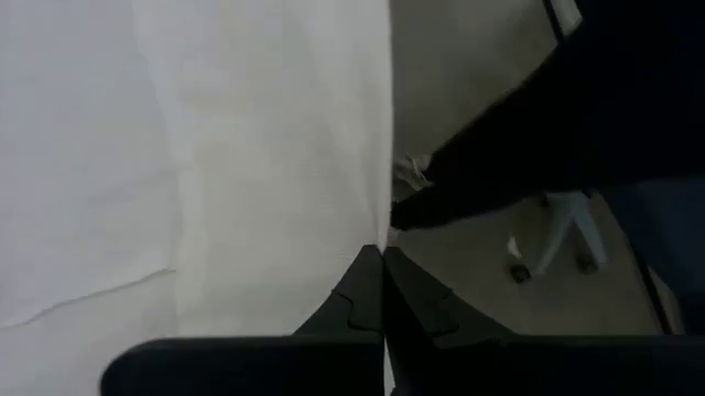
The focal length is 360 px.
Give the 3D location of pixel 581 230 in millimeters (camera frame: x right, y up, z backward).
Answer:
(979, -127, -1535)

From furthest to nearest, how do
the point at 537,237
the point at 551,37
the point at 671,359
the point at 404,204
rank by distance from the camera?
the point at 551,37 > the point at 537,237 > the point at 404,204 > the point at 671,359

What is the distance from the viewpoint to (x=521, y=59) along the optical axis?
5.641ft

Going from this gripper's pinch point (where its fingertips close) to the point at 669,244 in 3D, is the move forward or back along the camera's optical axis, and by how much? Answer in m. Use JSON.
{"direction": "forward", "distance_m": 0.867}

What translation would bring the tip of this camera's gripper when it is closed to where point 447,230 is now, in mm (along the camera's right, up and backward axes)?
(315, -84, -1147)

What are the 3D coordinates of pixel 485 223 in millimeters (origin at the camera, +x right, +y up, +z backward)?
(487, -85, -1337)

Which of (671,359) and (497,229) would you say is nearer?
(671,359)

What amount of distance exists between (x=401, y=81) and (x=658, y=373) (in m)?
1.411

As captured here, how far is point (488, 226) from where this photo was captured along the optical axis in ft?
4.404

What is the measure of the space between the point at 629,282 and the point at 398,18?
1573 millimetres

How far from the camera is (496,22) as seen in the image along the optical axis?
1711mm

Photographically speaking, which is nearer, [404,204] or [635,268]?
[404,204]

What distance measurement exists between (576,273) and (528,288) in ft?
1.017

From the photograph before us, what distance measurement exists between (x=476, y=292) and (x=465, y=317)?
1.279m

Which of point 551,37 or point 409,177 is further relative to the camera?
point 551,37

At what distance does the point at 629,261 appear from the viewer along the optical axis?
167.1 cm

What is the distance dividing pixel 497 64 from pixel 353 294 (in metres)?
1.812

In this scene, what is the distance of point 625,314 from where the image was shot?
61.07 inches

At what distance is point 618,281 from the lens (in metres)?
1.593

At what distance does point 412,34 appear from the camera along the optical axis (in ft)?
4.747

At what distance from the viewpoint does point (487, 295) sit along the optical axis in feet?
4.133

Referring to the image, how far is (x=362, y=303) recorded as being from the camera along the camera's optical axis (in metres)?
0.069

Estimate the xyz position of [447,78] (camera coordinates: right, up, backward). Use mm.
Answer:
(382, 507, -1471)

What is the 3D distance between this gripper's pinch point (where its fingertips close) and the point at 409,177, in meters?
1.109

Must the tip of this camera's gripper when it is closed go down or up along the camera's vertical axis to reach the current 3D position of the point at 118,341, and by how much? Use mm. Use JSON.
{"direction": "down", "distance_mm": 46}

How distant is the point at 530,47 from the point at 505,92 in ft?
1.284

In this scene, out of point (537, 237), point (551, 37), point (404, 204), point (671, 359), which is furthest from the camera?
point (551, 37)
